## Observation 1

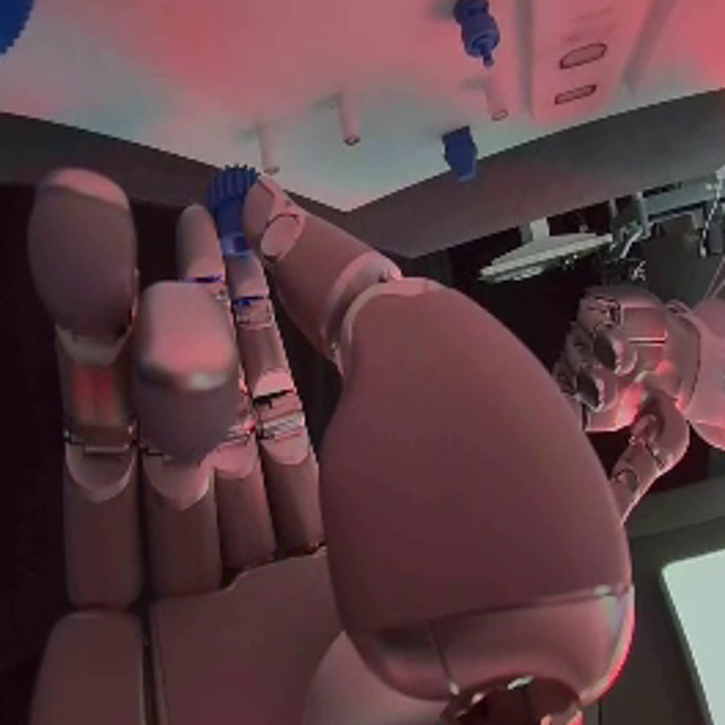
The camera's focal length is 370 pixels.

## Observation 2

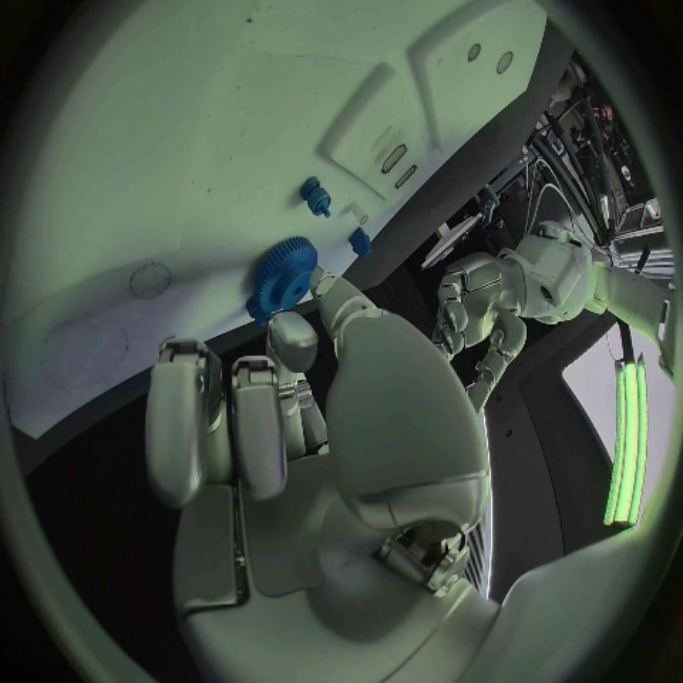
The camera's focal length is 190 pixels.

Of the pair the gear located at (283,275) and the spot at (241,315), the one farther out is the spot at (241,315).
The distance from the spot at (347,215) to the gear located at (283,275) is 7.7 cm.
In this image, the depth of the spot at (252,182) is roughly 7.7 cm.
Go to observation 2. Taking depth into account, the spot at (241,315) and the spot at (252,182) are 12.6 cm apart.
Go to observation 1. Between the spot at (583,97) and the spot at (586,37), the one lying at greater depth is the spot at (583,97).
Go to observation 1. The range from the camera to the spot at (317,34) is 11.2 cm.
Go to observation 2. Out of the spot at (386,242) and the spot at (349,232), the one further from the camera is the spot at (386,242).
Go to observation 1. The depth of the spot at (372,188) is 28.5 cm.
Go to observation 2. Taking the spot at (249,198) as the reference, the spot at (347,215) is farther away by 8.0 cm.
